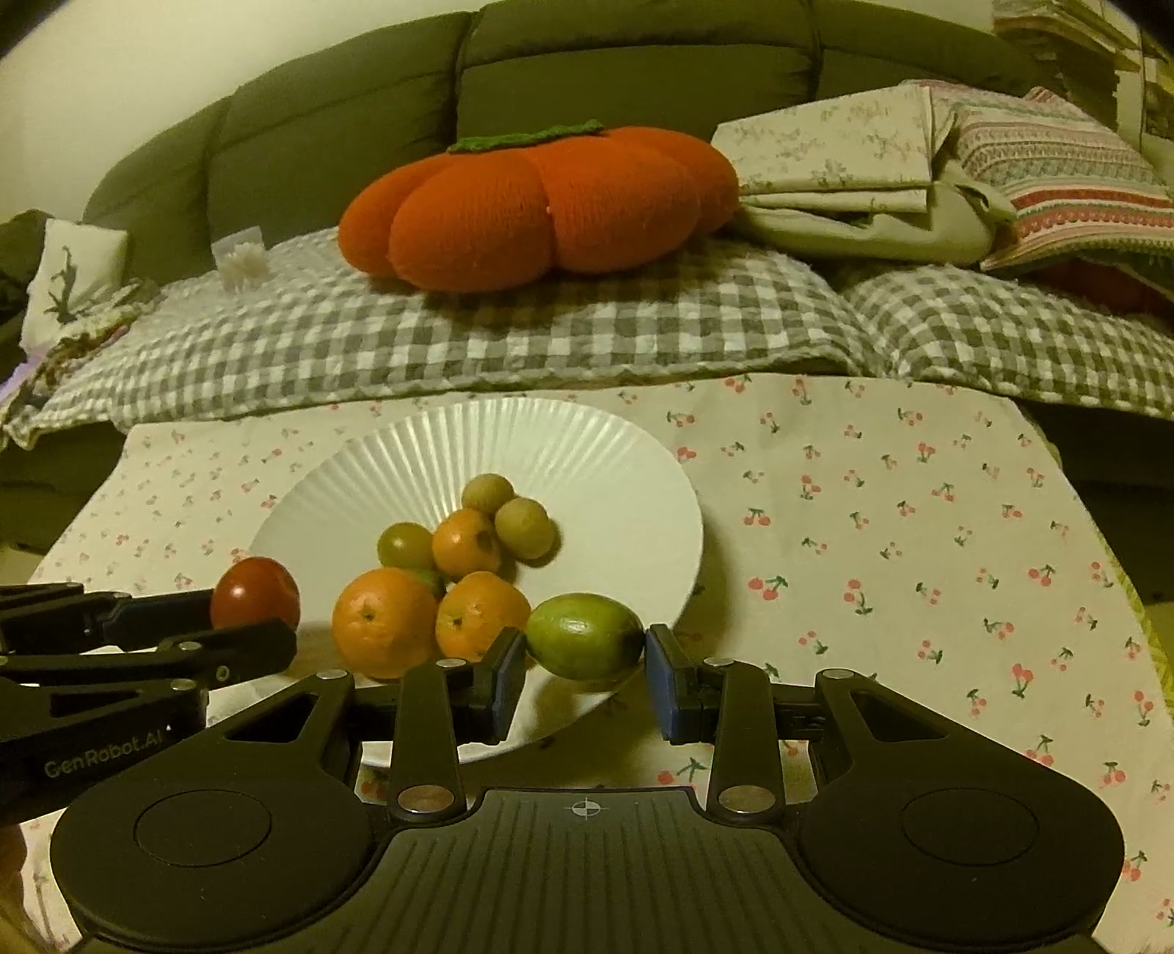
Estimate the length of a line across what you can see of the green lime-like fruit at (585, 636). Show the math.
Physical size ≈ 2.4 cm
Endpoints: (561, 678), (609, 598)
Apparent size = √((609 − 561)² + (678 − 598)²) = 93 px
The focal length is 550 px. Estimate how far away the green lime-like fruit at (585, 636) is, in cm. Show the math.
Distance from the camera = focal length × physical size / apparent size = 550 × 2.4 / 93 = 14.2 cm
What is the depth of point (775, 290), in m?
0.39
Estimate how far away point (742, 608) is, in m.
0.23
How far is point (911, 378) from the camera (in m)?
0.32
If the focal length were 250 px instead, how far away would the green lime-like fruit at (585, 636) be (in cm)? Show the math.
Distance from the camera = focal length × physical size / apparent size = 250 × 2.4 / 93 = 6.5 cm
